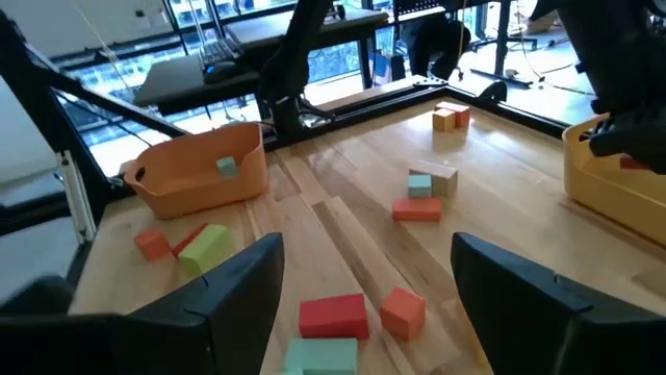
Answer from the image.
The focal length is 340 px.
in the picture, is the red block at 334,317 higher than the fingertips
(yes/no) No.
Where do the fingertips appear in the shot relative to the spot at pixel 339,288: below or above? Above.
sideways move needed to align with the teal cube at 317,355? 29 millimetres left.
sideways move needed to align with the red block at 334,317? 15 millimetres left.
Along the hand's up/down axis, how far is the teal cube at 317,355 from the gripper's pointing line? 174 millimetres down.
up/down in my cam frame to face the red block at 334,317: Down.
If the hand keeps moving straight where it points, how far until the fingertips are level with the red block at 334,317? 142 millimetres.
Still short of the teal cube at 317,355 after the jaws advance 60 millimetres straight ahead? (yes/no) Yes.
